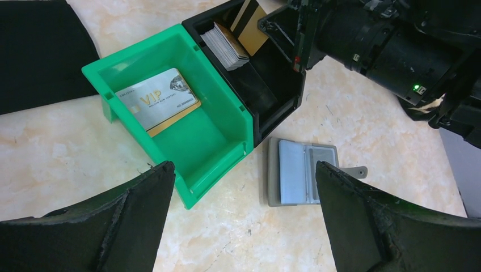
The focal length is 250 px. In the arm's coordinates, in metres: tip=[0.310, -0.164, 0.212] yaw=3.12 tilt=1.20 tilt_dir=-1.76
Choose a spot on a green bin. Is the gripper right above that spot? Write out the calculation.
Green bin: at (206, 143)
Going straight down, the gripper lands at: (191, 187)
Gap right in the image ≈ 0.025 m
Gap up in the image ≈ 0.066 m
Image right, in the arm's axes = (cos(yaw), sin(yaw)) = (cos(3.12), sin(3.12)) = (-1.000, 0.022)
Image up, in the arm's axes = (-sin(yaw), cos(yaw)) = (-0.022, -1.000)
Move = gap right × image right + gap up × image up = 0.025 × (-1.000, 0.022) + 0.066 × (-0.022, -1.000) = (-0.026, -0.065) m
Goal = tip + move = (0.310, -0.164) + (-0.026, -0.065) = (0.284, -0.229) m
Length of the move = √((-0.026)² + (-0.065)²) = 0.070 m
Lined up (within 0.02 m)? 0.070 ≥ 0.02, so no
